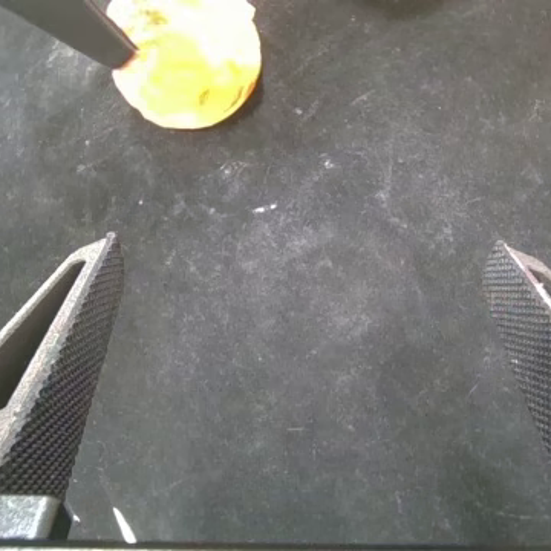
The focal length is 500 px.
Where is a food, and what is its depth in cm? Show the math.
Pixel: (185, 81)
Endpoints: (127, 64), (260, 64)
Apparent size = 260 - 127 = 133 px
Physical size ≈ 6.5 cm
Depth = focal length * physical size / apparent size = 500 * 6.5 / 133 = 24.4 cm
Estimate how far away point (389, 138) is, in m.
0.231
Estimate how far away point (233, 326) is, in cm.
21.4
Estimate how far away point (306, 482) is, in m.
0.184
